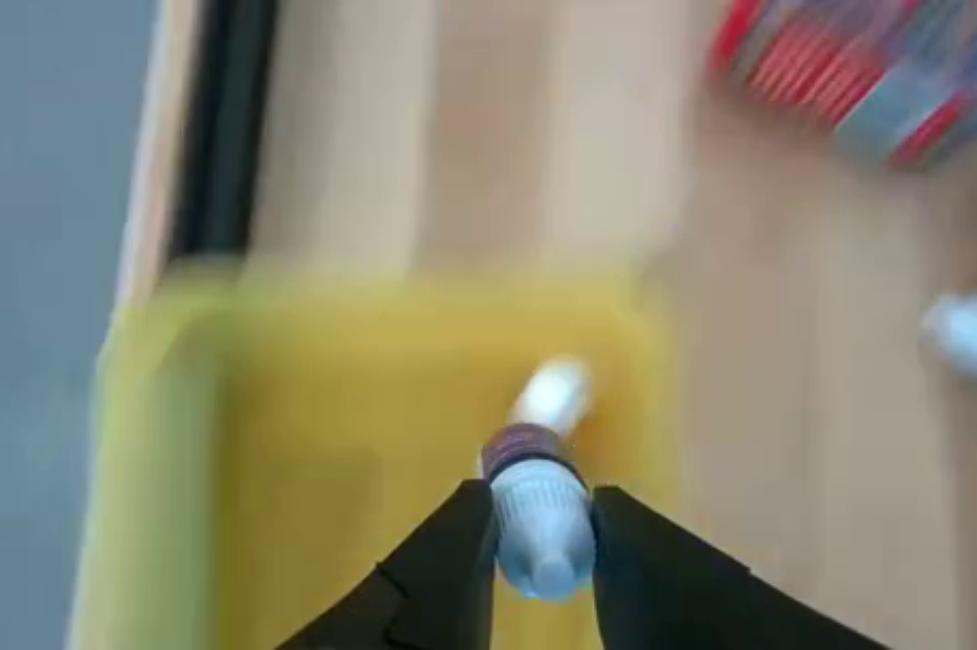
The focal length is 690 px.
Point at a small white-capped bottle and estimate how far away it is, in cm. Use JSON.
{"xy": [541, 499], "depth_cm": 10.4}
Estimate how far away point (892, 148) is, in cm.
21.2
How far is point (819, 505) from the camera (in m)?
0.213
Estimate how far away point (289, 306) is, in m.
0.180
